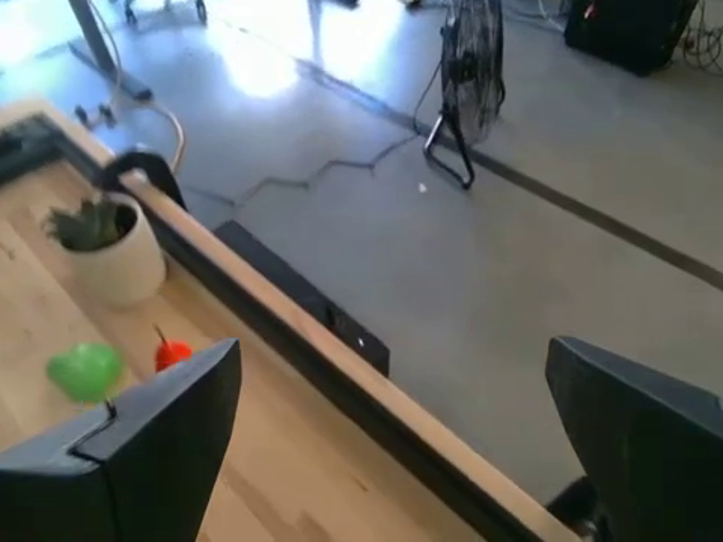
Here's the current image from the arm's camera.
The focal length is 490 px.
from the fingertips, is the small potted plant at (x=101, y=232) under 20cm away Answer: No
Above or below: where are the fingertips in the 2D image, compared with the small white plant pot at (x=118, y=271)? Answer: Below
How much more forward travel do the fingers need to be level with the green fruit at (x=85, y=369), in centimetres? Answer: 24.3cm
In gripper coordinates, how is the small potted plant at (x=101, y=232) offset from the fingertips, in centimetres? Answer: 23.1cm left / 6.0cm down / 30.6cm forward
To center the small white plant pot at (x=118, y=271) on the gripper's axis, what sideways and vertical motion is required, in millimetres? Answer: 218mm left / 93mm down
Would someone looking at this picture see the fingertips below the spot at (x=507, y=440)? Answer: No
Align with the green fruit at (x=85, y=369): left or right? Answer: Left
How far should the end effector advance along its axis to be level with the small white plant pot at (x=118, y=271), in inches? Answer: 11.7in
